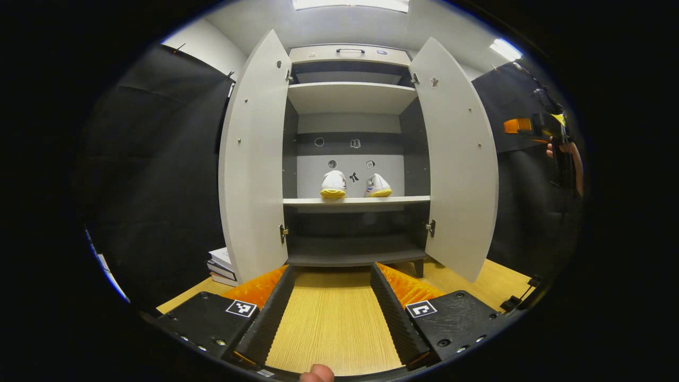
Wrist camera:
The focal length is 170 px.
Of point x=472, y=248 and the shoe cabinet at pixel x=350, y=98, the one with the larger depth is the shoe cabinet at pixel x=350, y=98.
Point x=460, y=128 has a depth from the camera of 300 mm.
From where the picture was taken, point x=275, y=202 is about 447 mm away.
Between point x=240, y=166 and point x=273, y=255, the one that lies farther from the camera is point x=273, y=255.
